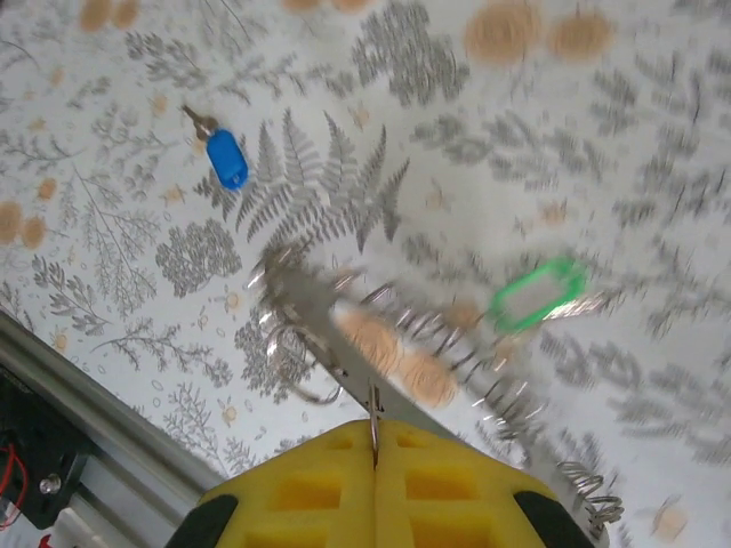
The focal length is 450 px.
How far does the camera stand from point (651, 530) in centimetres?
19.3

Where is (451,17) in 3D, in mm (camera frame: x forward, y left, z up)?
(264, -49, 153)

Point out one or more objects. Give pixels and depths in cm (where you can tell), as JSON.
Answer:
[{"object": "metal keyring", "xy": [274, 344]}, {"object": "green-headed key", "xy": [537, 292], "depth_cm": 22.5}]

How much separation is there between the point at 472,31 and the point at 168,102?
0.230 metres

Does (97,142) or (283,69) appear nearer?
(283,69)

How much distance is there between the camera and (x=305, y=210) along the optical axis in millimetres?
282

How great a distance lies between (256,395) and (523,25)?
267 millimetres

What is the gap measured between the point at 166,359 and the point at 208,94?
0.635 feet

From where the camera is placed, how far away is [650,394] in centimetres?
20.1

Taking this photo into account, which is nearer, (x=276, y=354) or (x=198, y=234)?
(x=276, y=354)

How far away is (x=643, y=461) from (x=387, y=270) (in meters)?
0.153

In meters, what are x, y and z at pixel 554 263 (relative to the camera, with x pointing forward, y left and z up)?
(0.224, -0.093, 0.005)

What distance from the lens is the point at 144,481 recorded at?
300 mm

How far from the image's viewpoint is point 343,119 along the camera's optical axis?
0.923 ft

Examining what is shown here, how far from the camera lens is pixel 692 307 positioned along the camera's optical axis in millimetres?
200

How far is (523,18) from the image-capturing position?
0.248m

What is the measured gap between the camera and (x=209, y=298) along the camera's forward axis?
299 millimetres

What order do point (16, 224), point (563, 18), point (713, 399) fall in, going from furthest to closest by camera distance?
point (16, 224), point (563, 18), point (713, 399)
